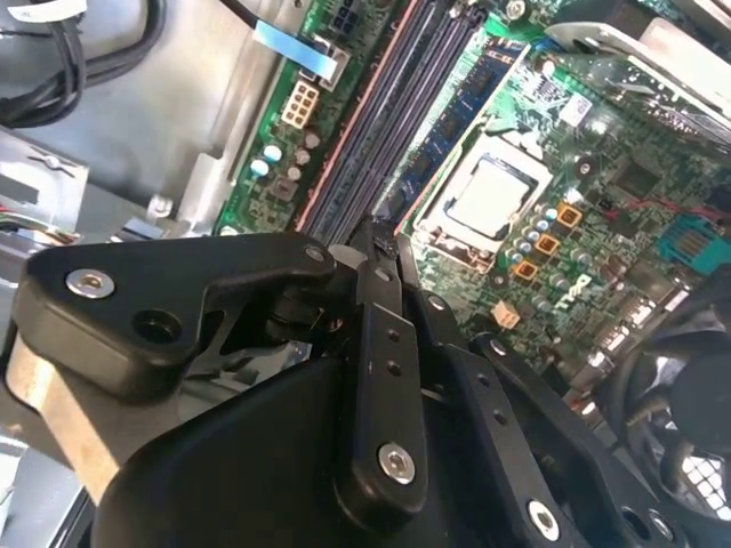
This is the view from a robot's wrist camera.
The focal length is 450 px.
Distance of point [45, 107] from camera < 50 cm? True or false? true
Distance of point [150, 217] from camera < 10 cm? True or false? false
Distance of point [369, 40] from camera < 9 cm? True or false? false
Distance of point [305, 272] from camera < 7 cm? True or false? false
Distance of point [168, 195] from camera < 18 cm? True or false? false
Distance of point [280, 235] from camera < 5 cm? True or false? false
